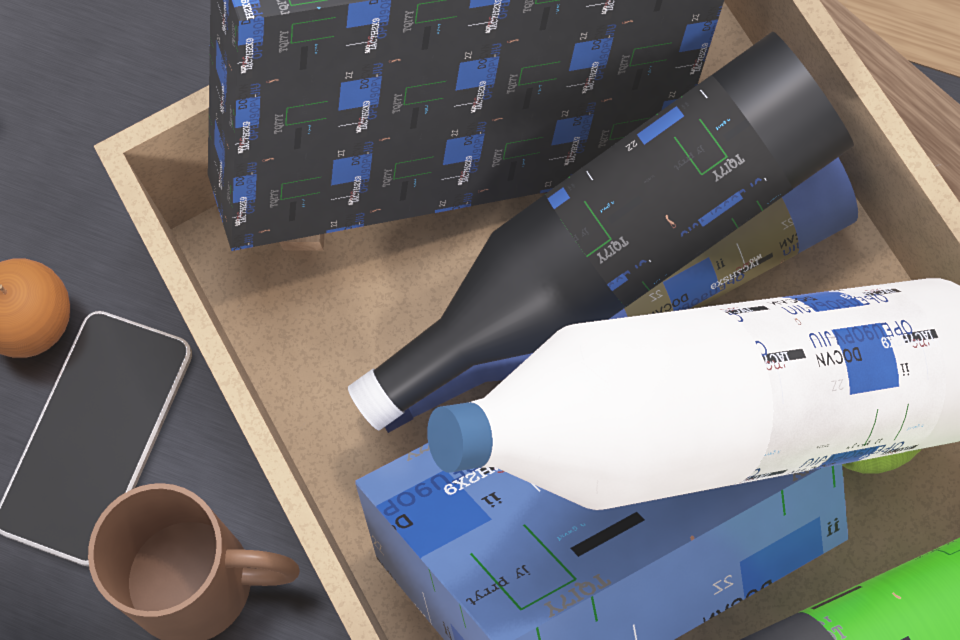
Between the bottle located at <719, 395> and the mug located at <174, 560>, the lens is nearest to the bottle.
In camera coordinates, the phone located at <93, 433> has a depth of 124.7cm.
Looking through the camera, point <114, 178> is about 117.7cm away.
Comparing point <346, 468> with point <547, 434>, the object at greater depth is point <346, 468>.
